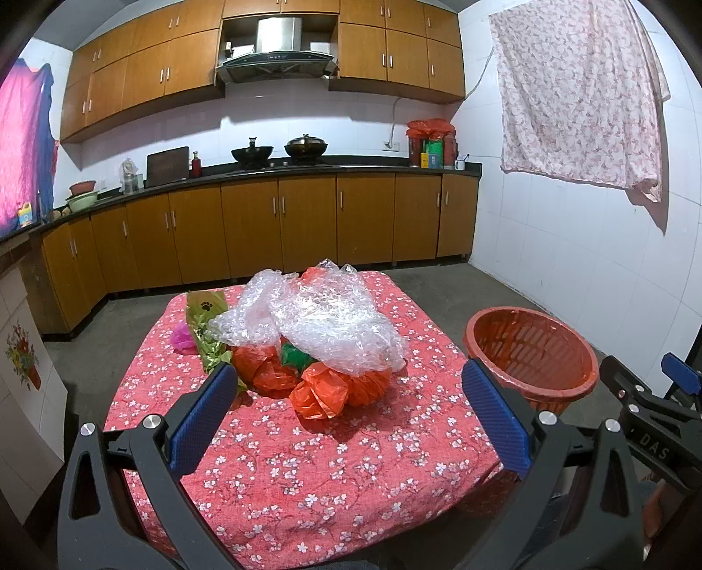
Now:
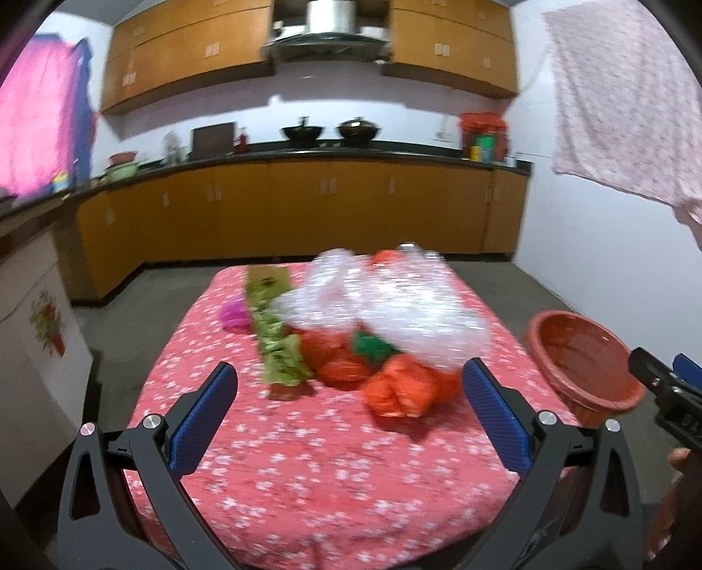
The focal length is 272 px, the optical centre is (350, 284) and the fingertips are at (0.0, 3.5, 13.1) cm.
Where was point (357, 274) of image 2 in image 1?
[281, 293]
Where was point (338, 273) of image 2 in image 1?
[265, 293]
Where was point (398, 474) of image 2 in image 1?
[325, 471]
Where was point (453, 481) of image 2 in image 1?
[378, 476]
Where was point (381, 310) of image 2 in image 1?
[299, 324]
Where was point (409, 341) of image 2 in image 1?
[321, 350]
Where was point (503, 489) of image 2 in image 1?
[431, 484]
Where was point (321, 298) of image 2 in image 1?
[252, 317]
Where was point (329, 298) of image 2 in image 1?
[259, 316]
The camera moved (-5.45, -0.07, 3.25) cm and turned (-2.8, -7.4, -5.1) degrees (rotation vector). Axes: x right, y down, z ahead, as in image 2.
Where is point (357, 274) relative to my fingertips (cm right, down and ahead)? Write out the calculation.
Same point in image 1: (281, 293)
Lens distortion: small
Corrected for the turn = (281, 293) rotated by (2.8, 7.4, 5.1) degrees = (317, 275)
Parallax in x = 317 - 357 = -40 px
Pixels from centre = 317 - 350 = -33 px
Depth = (focal length × move right - pixels from centre × move ahead) / parallax = (272 × (-5.45) - (-33) × 3.25) / (-40) = (-1482.4 - (-107.25)) / (-40) = -1375.15 / (-40) = 34.4 cm
Right of the camera = (x - centre x) × depth / focal length = (357 - 350) × 34.4 / 272 = 0.9 cm
Down from the camera = (y - centre y) × depth / focal length = (274 - 284) × 34.4 / 272 = -1.3 cm
From the fingertips = (right, down, depth) - fingertips = (0.9, -1.3, 34.4) - (0.0, 3.5, 13.1) = (0.9, -4.8, 21.3) cm
Between the fingers? no
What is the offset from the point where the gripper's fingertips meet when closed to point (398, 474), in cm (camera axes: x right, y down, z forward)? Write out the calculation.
Same point in image 1: (325, 471)
Lens distortion: too large to triangulate
Depth by eye ≈ 19.7 cm
Right of the camera ≈ 4.3 cm
Down from the camera ≈ 17.1 cm
From the fingertips = (right, down, depth) - fingertips = (4.3, 17.1, 19.7) - (0.0, 3.5, 13.1) = (4.3, 13.6, 6.6) cm
Between the fingers? no
